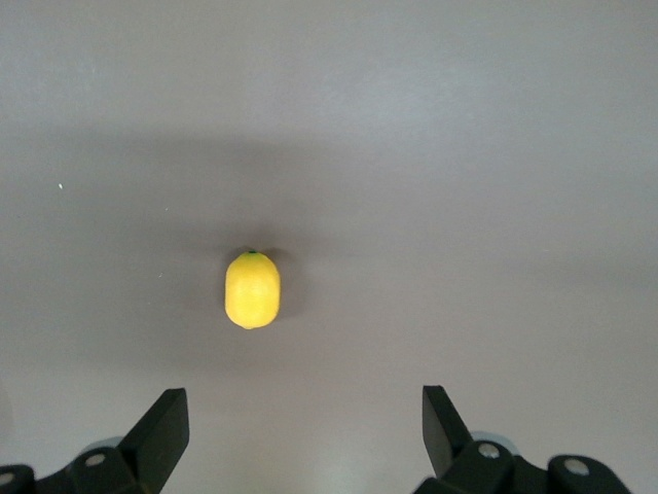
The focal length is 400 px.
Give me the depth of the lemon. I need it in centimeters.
The estimated depth of the lemon from the camera is 41.0 centimetres.
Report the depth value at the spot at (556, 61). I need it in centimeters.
The depth at the spot at (556, 61) is 40.3 centimetres.
